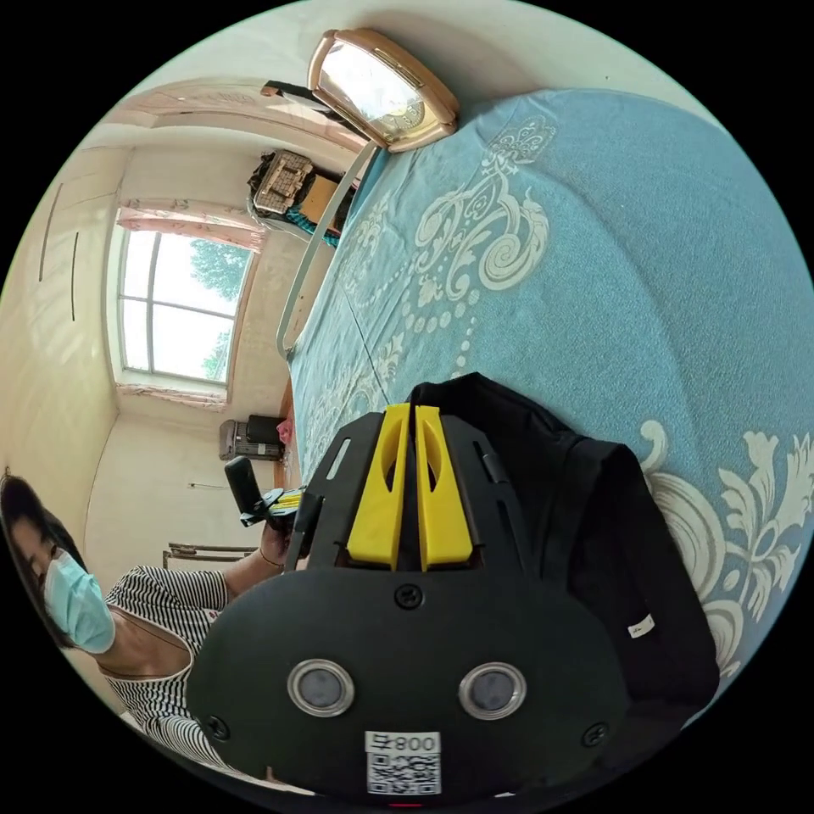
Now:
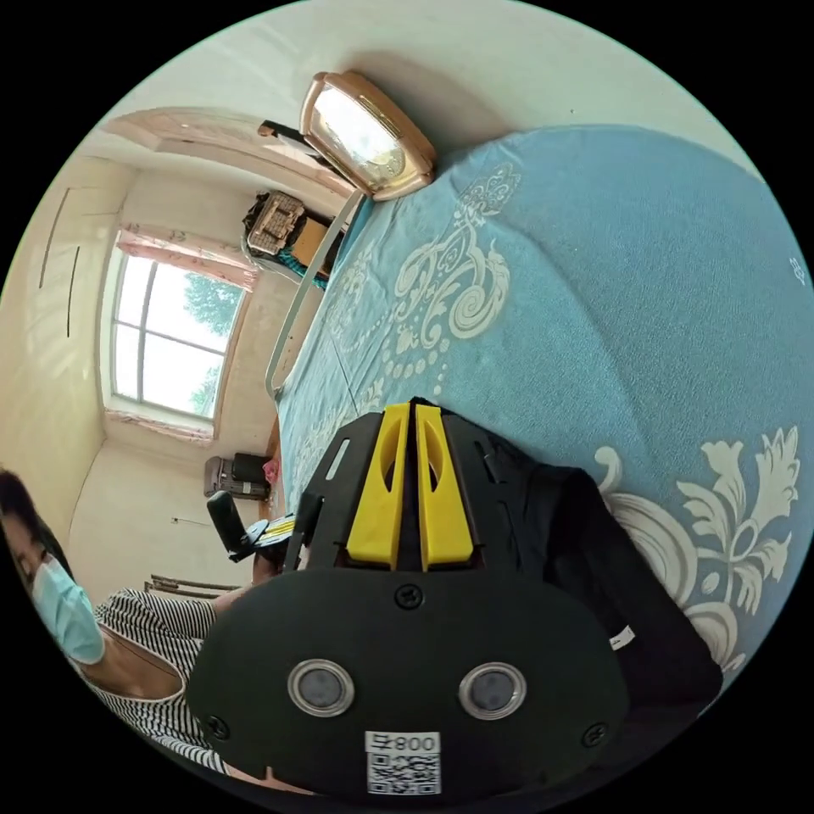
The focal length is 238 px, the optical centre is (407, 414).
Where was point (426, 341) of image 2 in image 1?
[452, 292]
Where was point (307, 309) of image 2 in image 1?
[318, 267]
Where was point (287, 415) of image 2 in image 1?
[300, 376]
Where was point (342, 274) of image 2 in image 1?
[356, 227]
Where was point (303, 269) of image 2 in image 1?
[312, 226]
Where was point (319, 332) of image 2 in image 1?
[331, 289]
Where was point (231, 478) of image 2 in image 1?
[245, 440]
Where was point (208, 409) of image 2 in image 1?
[220, 374]
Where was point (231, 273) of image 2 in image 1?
[238, 236]
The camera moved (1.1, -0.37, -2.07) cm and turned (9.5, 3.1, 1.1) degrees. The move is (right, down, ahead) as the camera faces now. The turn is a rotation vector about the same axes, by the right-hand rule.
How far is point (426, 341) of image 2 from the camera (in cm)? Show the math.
Match in image 1: (452, 292)
Lens distortion: too large to triangulate
Depth by eye ≈ 29.0 cm
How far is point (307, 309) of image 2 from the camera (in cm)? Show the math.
Match in image 1: (318, 267)
Lens distortion: too large to triangulate
Depth by eye ≈ 271.3 cm
